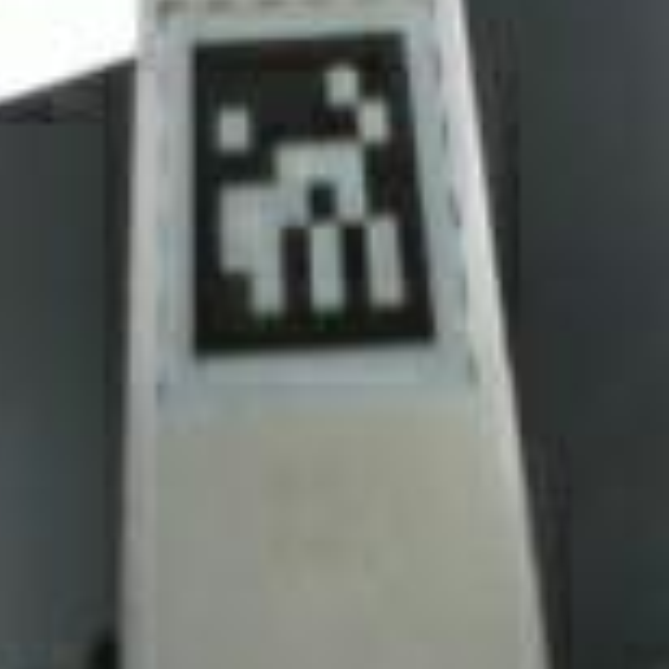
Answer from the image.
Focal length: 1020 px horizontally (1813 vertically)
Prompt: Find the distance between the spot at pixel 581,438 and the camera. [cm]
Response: 31.2 cm

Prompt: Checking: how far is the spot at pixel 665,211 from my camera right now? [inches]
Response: 10.5 in

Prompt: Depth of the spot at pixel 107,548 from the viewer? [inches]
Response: 12.5 in

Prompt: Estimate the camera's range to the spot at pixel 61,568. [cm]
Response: 32.0 cm

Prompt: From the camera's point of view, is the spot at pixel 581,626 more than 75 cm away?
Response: no

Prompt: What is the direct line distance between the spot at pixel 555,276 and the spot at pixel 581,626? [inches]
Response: 4.7 in

